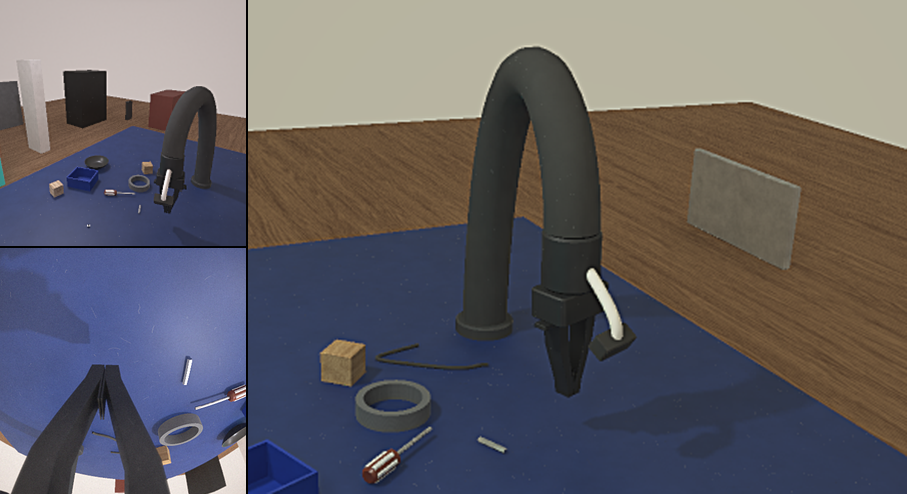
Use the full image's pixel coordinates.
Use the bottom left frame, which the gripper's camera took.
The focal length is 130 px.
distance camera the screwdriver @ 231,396 About 186 mm
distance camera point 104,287 About 116 mm
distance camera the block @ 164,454 About 292 mm
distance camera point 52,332 About 142 mm
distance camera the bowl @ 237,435 About 317 mm
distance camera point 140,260 About 99 mm
